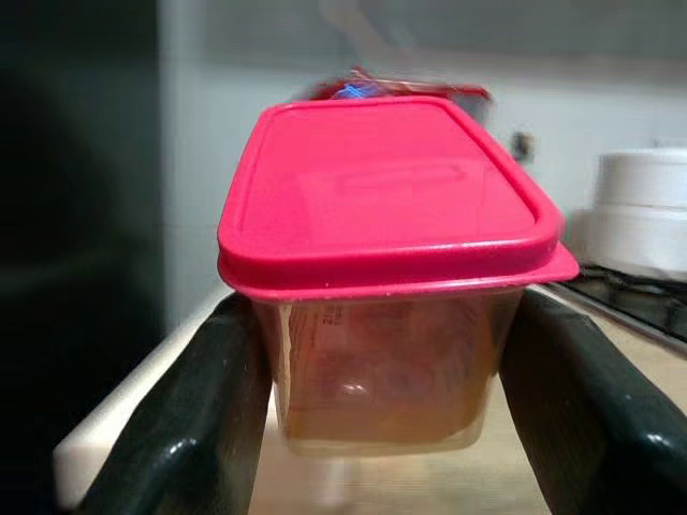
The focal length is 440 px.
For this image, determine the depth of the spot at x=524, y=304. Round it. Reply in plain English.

I'd say 9 cm.

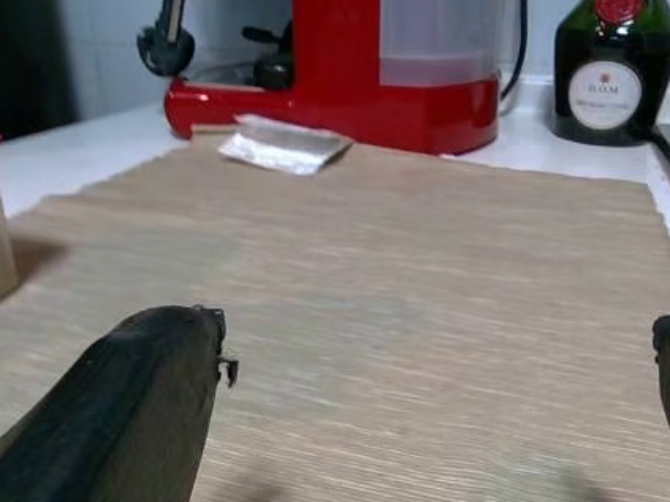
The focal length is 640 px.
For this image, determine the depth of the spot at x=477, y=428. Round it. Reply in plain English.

I'd say 18 cm.

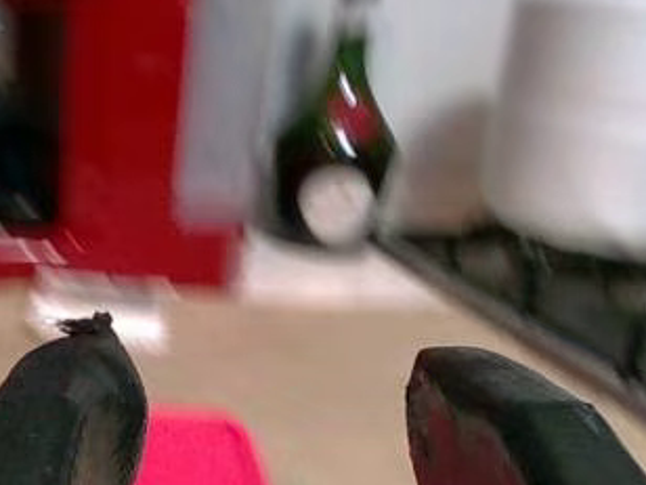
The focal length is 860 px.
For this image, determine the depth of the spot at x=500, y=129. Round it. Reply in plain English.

I'd say 66 cm.

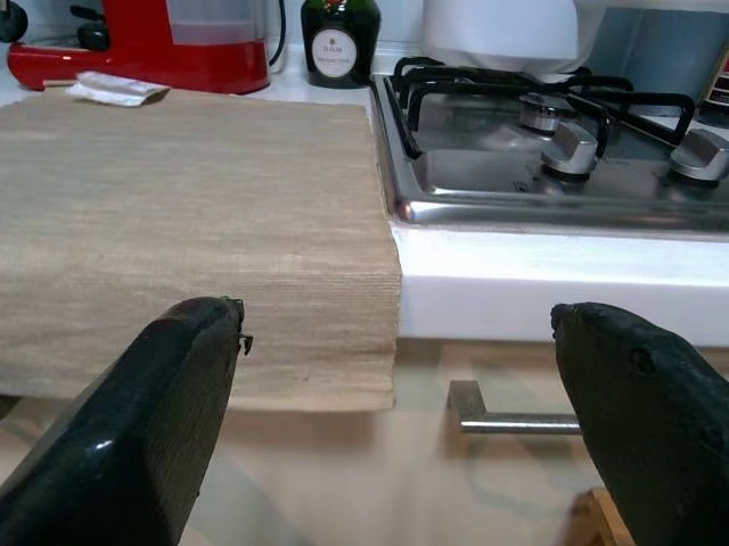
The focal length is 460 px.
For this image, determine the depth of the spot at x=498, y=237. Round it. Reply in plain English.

I'd say 23 cm.

